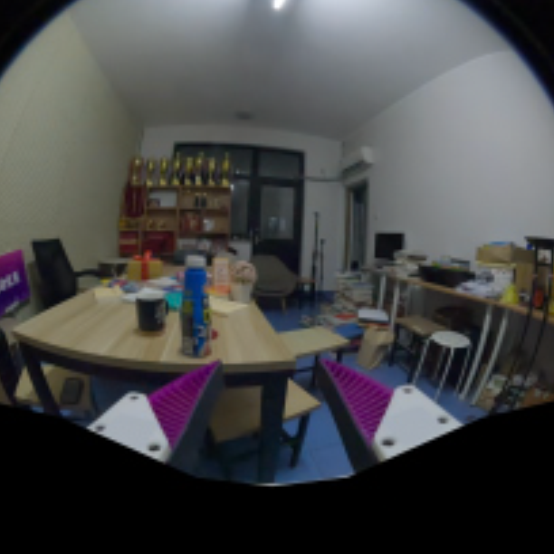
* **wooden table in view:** True.
